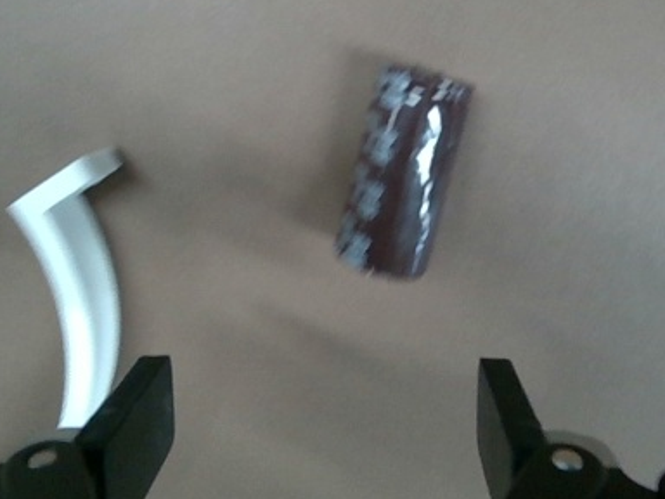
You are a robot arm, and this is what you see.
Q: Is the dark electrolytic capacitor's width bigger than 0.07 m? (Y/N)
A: N.
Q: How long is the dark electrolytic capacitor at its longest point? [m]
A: 0.062 m.
